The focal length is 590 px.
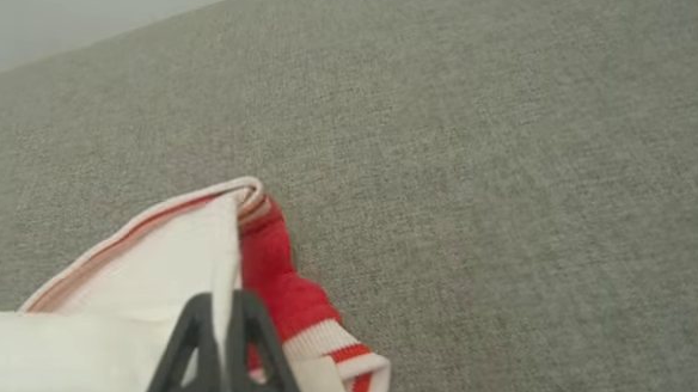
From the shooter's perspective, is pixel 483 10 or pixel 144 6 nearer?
pixel 483 10

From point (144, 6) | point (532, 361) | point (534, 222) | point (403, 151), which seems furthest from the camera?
point (144, 6)

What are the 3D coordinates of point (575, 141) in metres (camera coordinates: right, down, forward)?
(0.062, -0.015, 0.179)

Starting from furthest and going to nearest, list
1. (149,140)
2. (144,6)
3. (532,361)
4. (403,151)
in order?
(144,6)
(149,140)
(403,151)
(532,361)

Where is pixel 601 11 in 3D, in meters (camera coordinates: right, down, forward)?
(0.086, -0.064, 0.227)

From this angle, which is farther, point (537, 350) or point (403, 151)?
point (403, 151)

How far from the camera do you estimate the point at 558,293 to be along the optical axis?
14.6cm

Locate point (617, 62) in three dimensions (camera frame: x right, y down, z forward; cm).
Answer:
(8.2, -4.1, 20.3)

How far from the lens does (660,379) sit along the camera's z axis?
5.11 inches

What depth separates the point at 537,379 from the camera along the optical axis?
5.22 inches

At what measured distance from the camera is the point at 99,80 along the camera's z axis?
0.267m

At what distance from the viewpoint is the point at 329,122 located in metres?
0.206

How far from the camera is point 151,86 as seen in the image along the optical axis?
25.2 centimetres

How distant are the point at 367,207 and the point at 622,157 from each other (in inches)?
2.68

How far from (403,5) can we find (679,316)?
0.555 ft

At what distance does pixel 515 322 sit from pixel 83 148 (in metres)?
0.173

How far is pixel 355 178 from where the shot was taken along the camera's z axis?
0.602 ft

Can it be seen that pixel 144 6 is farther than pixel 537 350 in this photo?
Yes

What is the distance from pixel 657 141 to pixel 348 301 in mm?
95

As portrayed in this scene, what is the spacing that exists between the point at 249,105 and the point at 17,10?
375 millimetres

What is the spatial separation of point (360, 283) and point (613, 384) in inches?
2.37

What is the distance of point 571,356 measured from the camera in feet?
0.445

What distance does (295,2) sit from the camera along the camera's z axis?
11.36 inches
